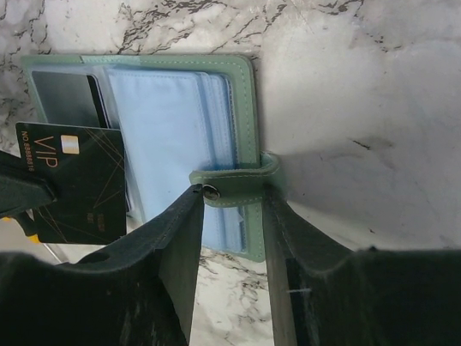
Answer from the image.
Before grasping the black card @ (x=75, y=185), does the gripper need to go left? (Y/N) Answer: Y.
After a 0.6 in push forward along its pointing axis, is the end effector still shy of the black card @ (x=75, y=185)? (Y/N) Answer: Y.
